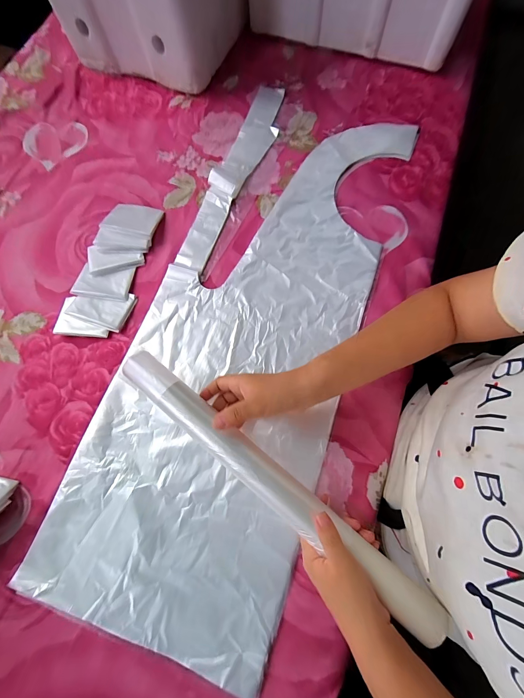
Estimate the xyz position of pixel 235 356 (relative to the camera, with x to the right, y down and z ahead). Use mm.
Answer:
(-39, 14, 402)

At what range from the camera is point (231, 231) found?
473mm

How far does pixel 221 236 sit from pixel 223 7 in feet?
1.542

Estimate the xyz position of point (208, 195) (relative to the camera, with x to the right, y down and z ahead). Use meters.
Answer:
(-0.091, -0.257, 0.488)

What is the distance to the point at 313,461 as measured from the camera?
1.168ft

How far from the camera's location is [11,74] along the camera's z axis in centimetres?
60.1

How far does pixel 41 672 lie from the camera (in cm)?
28.7

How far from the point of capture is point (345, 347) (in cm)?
30.8

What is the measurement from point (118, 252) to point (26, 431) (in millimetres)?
295

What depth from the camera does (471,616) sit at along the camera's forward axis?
0.185m

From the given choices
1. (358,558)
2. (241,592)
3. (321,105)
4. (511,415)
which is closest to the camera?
(511,415)

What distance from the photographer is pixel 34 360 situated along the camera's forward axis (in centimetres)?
41.0

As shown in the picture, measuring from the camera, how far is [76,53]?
576 millimetres

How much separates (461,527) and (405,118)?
2.112ft

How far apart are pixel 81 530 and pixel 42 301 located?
13.39 inches

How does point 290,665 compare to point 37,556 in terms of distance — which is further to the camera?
point 37,556

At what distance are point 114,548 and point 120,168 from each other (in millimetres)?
603

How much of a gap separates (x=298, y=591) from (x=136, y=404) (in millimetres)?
306

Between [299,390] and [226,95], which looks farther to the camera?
[226,95]

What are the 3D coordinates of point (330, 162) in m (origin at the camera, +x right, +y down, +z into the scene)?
(0.119, -0.319, 0.503)

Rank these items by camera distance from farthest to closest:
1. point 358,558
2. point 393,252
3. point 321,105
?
point 321,105 → point 393,252 → point 358,558

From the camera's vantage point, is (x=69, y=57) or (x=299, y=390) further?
(x=69, y=57)

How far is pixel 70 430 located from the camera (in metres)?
0.373
